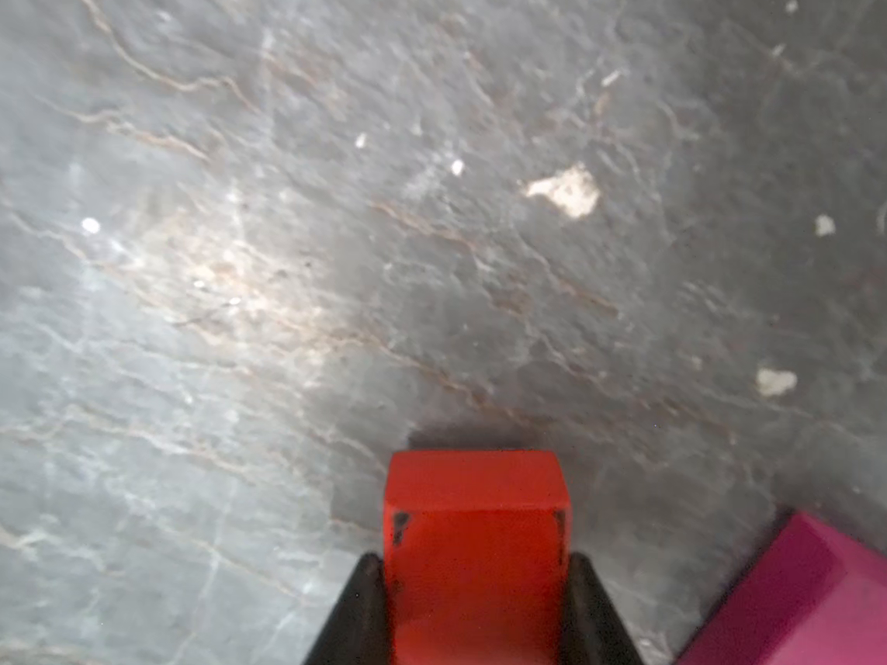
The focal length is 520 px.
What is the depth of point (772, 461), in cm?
10.1
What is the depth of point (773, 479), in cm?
10.2
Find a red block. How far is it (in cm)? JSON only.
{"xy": [475, 506], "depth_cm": 8.1}
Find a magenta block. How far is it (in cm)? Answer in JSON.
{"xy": [827, 632], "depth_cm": 9.2}
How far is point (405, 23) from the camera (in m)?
0.080
